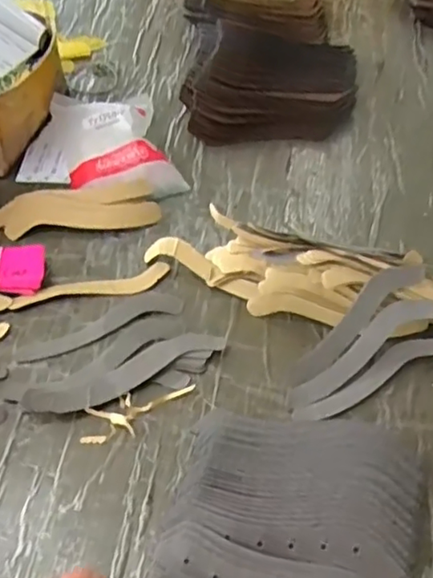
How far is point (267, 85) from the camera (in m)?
0.69
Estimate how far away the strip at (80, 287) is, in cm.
56.4
